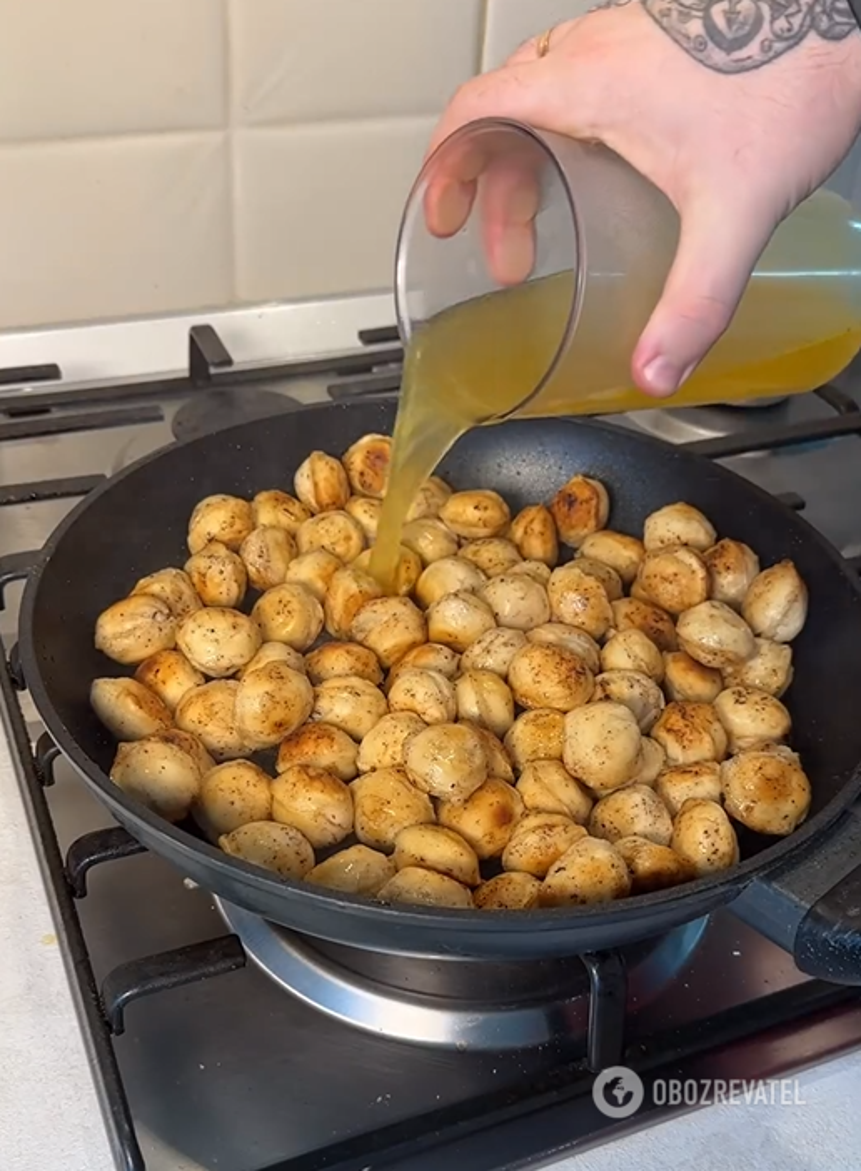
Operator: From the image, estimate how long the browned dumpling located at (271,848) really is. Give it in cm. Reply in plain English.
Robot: Based on the photo, the length of the browned dumpling located at (271,848) is estimated at 3 centimeters.
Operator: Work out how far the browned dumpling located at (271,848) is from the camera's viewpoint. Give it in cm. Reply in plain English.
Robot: Along the camera's viewing axis, the browned dumpling located at (271,848) is 61 centimeters out.
